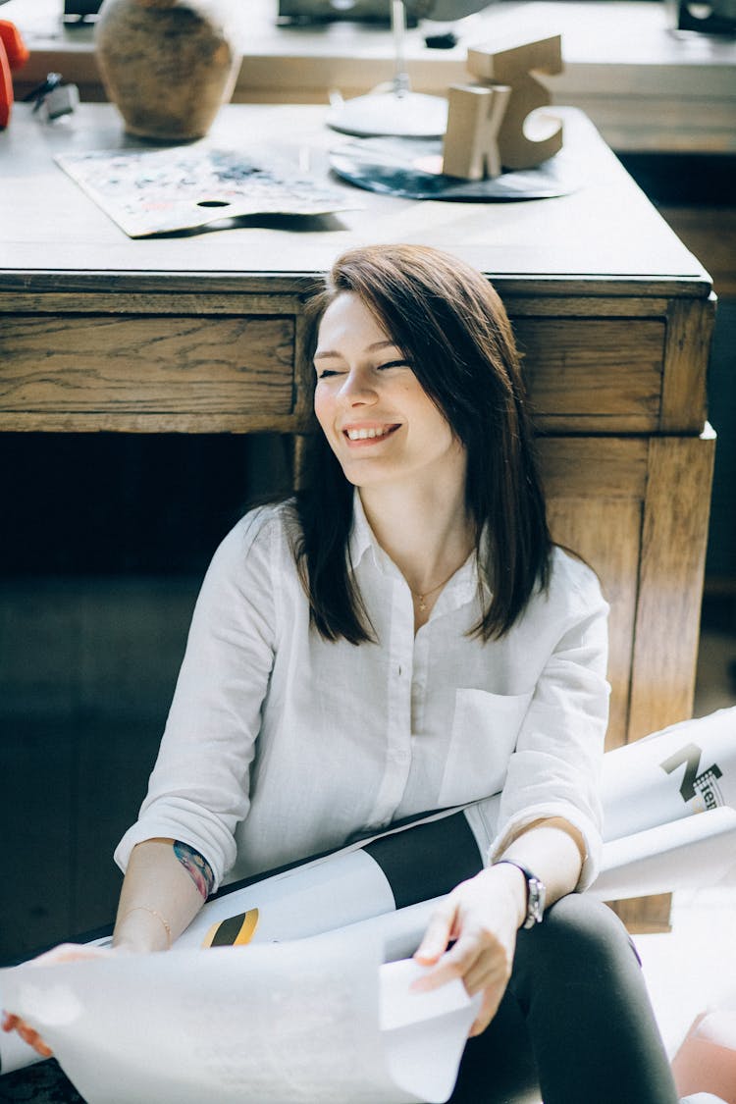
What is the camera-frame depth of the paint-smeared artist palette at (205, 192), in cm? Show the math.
Edge pixels: (56, 162), (356, 205)
Physical span parallel to the image plane ≈ 35.0 cm
Apparent span = √((356 − 56)² + (205 − 162)²) = 303 px
Focal length ≈ 2560 px
Distance = focal length × physical span / apparent span = 2560 × 35.0 / 303 = 295.7 cm
